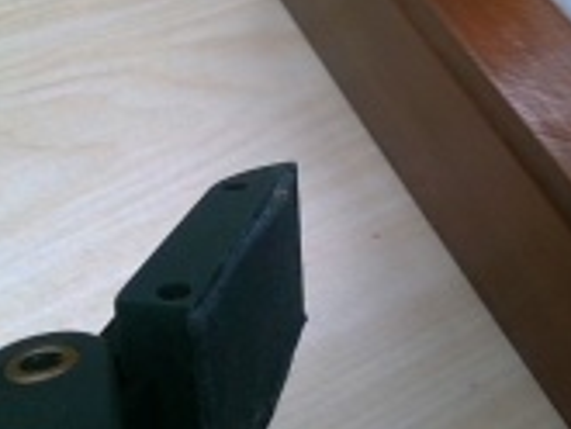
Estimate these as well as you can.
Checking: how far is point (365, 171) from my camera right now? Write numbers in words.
nineteen centimetres
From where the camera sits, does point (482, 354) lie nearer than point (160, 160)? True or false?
true
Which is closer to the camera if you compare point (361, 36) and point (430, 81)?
point (430, 81)
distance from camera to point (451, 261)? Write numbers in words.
seventeen centimetres
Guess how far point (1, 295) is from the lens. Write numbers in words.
eighteen centimetres
